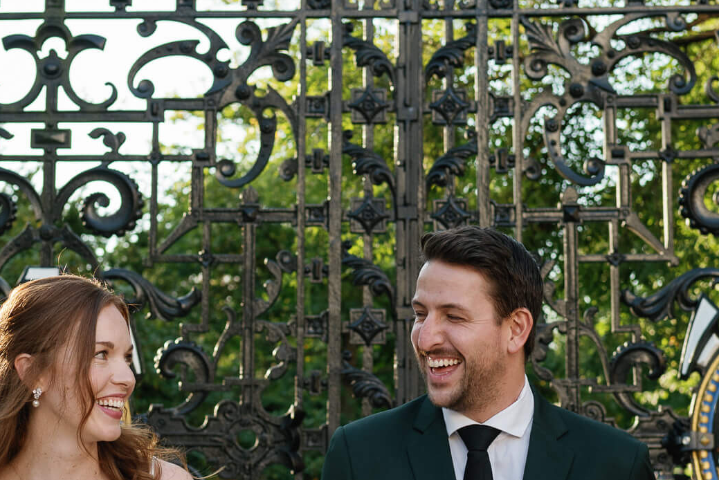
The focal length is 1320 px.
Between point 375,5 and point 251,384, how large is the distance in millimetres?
1535

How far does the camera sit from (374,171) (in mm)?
4876

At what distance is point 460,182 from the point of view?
34.0 feet

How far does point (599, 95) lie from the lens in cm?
495

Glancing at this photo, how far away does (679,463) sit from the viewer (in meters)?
4.72

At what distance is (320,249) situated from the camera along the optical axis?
12.2 meters

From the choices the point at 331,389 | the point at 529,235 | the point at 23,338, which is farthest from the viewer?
the point at 529,235

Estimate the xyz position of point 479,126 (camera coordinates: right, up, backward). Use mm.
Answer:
(441, 416, -4865)

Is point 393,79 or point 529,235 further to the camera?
point 529,235

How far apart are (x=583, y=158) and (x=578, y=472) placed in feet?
26.7

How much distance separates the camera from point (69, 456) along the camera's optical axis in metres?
3.19

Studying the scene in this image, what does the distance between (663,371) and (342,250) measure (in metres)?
1.26

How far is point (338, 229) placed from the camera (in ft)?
16.1

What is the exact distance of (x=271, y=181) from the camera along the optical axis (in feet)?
52.0

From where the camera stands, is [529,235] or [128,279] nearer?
[128,279]

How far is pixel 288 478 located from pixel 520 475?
10037 millimetres

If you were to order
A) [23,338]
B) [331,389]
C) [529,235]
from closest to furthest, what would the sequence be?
[23,338]
[331,389]
[529,235]

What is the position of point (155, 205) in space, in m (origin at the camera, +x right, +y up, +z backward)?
(-0.76, 0.13, -4.93)

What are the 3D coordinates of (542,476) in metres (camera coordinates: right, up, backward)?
(0.44, -0.57, -3.14)

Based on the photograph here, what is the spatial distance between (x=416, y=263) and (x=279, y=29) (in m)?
1.03

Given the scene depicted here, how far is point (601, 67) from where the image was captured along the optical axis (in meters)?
4.94

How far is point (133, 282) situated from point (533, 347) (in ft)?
4.89

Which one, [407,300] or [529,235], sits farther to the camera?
[529,235]
